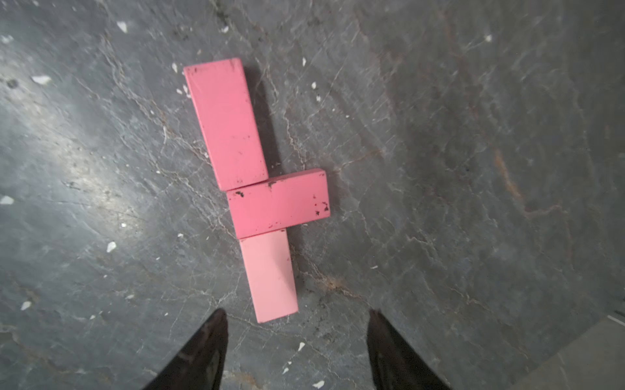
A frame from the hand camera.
Which way should I jog the tool to line it up with the lengthwise pink block at (215, 80), left or right? -> left
In the wrist camera, up or down from the end effector centerline, how far is the lengthwise pink block at (215, 80)? A rough figure will do. Write numbers in words. -> up by nine centimetres
How far is the lengthwise pink block at (215, 80) from where the picture was taken? A rough figure will do. Write numbers in words. -> eleven centimetres
